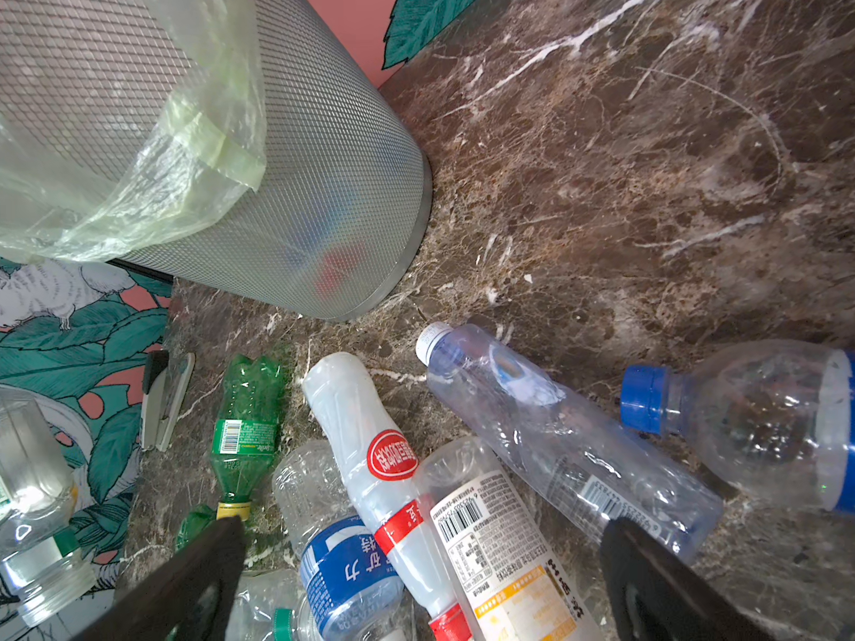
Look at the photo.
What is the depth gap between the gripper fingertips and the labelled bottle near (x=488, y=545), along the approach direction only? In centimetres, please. 5.8
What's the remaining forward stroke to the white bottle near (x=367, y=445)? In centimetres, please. 13.4
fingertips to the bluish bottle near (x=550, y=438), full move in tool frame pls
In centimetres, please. 6.7 to the right, 3.8 down, 7.7 forward
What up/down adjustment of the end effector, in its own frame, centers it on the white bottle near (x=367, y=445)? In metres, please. 0.094 down
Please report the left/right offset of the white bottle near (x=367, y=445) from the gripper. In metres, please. 0.035 to the left
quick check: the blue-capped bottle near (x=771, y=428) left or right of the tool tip right
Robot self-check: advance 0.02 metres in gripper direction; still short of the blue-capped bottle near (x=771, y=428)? yes
